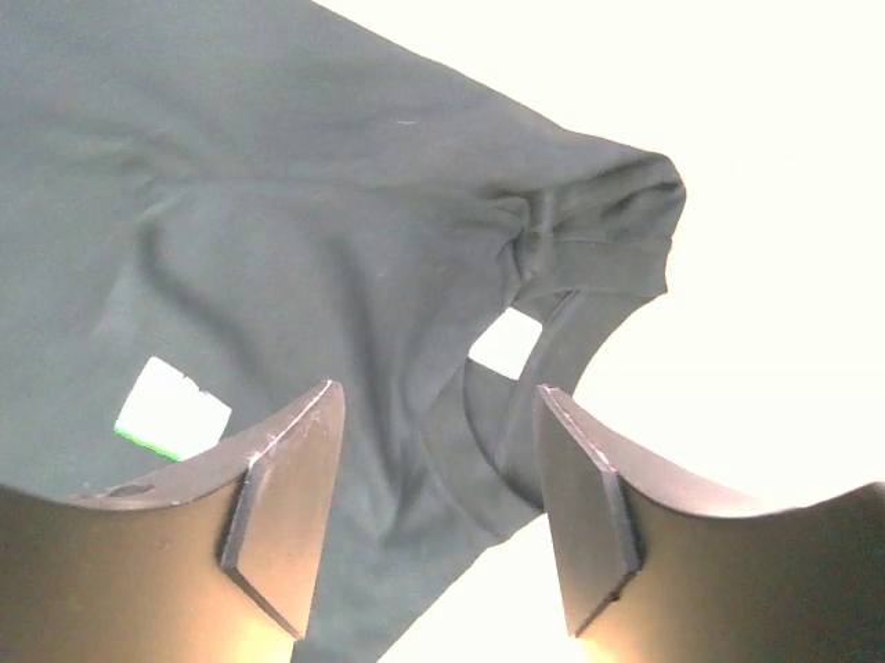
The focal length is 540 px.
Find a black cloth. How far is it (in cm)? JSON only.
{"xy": [256, 196], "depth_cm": 27.3}
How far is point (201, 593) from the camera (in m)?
0.066
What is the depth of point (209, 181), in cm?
27.1
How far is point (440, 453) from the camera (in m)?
0.287
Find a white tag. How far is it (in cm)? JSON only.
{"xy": [170, 417], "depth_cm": 28.0}
